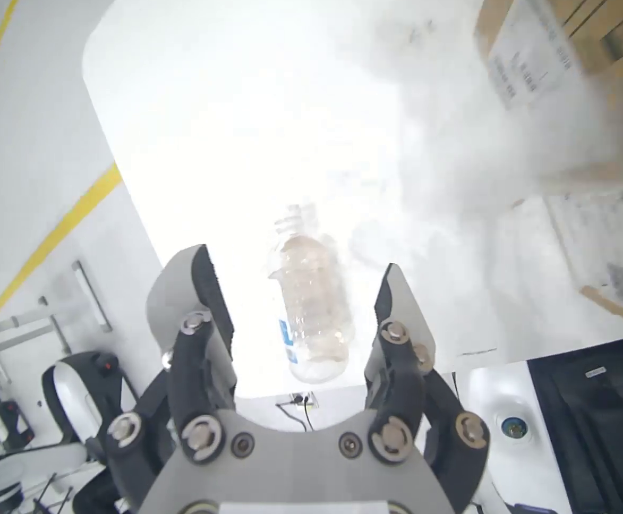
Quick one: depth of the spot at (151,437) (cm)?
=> 6.5 cm
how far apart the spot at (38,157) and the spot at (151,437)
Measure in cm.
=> 219.7 cm
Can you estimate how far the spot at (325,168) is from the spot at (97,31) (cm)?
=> 40.4 cm
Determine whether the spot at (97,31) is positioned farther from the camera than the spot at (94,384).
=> no
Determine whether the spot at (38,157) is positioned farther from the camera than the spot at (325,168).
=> yes
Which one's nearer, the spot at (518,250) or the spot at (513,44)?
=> the spot at (513,44)
